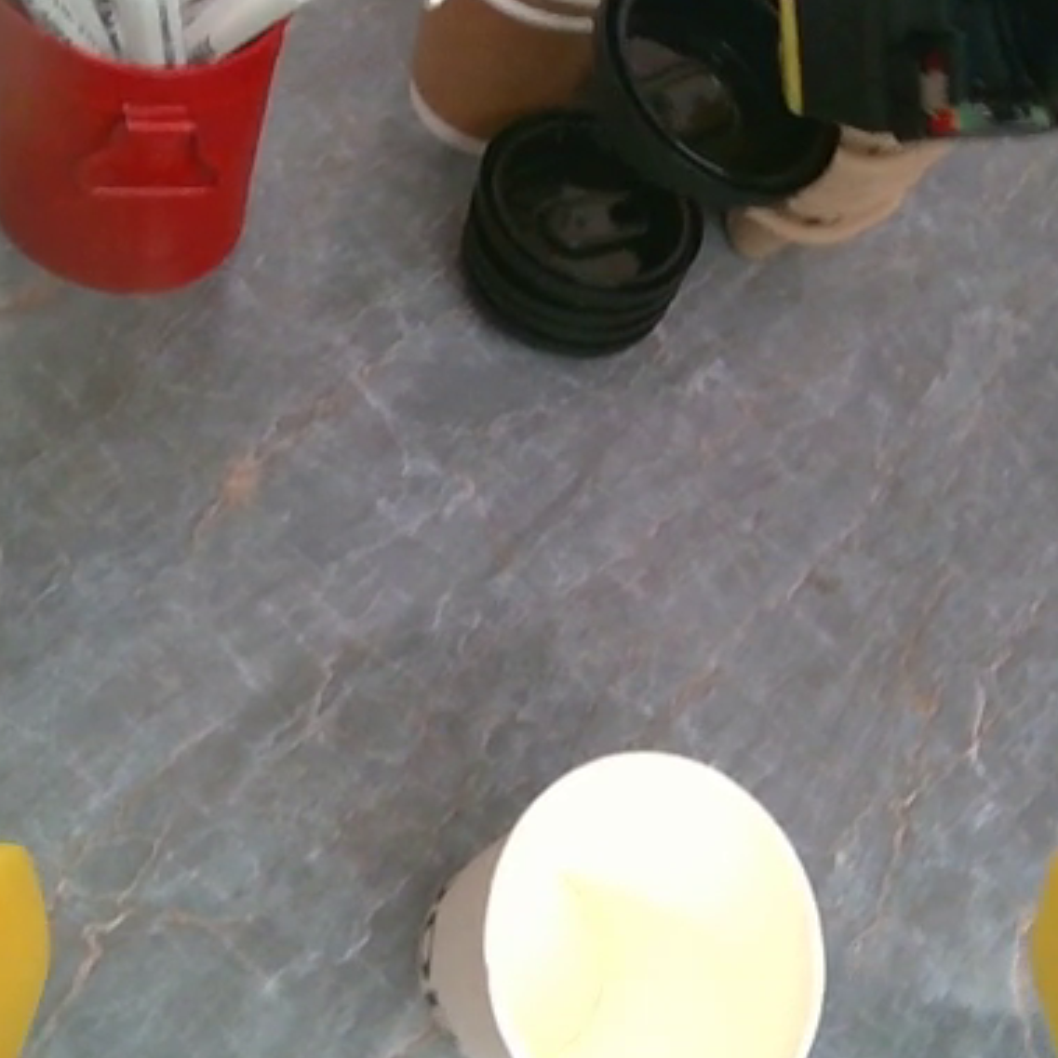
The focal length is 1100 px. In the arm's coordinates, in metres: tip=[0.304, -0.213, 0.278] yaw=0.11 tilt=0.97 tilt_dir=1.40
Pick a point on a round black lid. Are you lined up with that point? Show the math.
Round black lid: at (688, 76)
Where the gripper would land, going straight down: (206, 995)
Offset right in the picture ≈ 0.106 m
Offset up in the picture ≈ 0.269 m
Picture right, in the arm's axes = (cos(yaw), sin(yaw)) = (cos(0.11), sin(0.11)) = (0.994, 0.110)
Picture up, in the arm's axes = (-sin(yaw), cos(yaw)) = (-0.110, 0.994)
Move = offset right * picture right + offset up * picture up = 0.106 * (0.994, 0.110) + 0.269 * (-0.110, 0.994) = (0.076, 0.279) m
Goal = tip + move = (0.304, -0.213) + (0.076, 0.279) = (0.380, 0.066) m
Length of the move = sqrt(0.076^2 + 0.279^2) = 0.289 m
Lined up (within 0.02 m)? 0.289 >= 0.02, so no
